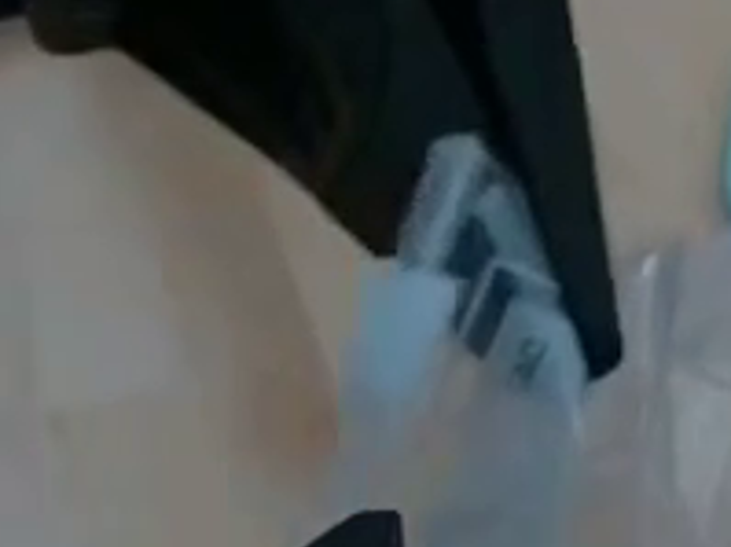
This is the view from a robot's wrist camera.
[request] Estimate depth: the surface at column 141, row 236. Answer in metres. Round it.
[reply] 0.44
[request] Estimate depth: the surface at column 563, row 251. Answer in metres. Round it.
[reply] 0.13
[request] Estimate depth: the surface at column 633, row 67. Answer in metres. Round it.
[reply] 0.49
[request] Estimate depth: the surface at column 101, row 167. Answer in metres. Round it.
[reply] 0.46
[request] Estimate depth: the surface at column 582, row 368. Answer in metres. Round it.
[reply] 0.14
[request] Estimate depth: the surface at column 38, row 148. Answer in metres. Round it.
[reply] 0.47
